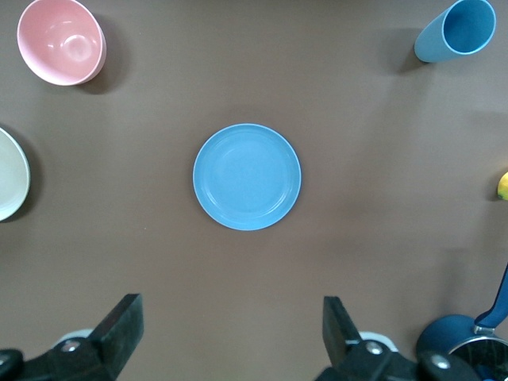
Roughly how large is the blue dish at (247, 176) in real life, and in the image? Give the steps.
True size ~ 20.3 cm
Edge pixels: (192, 177), (301, 177)
Size in pixels = 301 - 192 = 109 px
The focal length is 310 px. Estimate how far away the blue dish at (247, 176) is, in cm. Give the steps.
Distance = focal length * true size / size in pixels = 310 * 20.3 / 109 = 57.7 cm
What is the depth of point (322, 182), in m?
0.59
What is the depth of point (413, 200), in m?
0.60
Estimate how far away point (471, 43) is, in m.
0.48
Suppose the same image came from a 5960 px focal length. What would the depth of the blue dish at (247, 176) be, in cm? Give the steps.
Distance = focal length * true size / size in pixels = 5960 * 20.3 / 109 = 1110.0 cm
